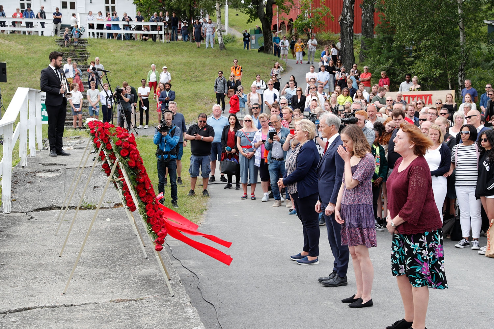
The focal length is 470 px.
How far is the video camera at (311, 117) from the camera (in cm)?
936.7
